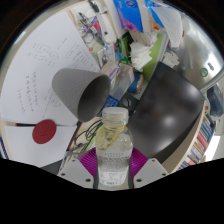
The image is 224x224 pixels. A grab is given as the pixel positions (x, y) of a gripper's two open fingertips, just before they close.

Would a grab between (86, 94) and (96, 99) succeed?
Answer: Yes

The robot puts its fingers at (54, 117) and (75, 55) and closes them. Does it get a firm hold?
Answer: No

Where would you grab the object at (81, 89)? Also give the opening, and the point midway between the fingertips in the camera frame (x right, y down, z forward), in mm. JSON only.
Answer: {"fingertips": [[65, 115], [87, 62]], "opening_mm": 90, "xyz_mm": [-57, -31, 118]}

